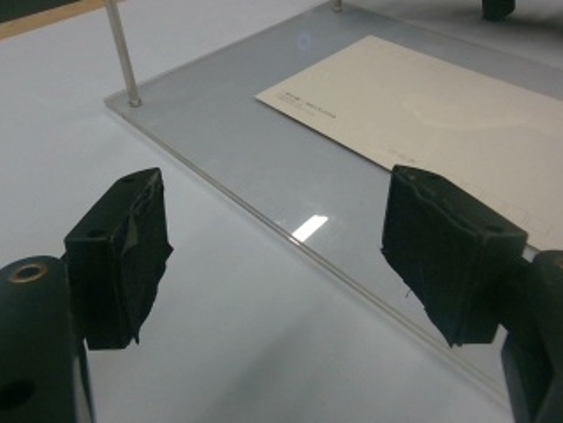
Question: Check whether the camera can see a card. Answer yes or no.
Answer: yes

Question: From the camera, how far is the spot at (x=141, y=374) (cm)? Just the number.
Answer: 12.8

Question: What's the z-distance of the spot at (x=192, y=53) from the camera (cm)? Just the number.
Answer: 29.7

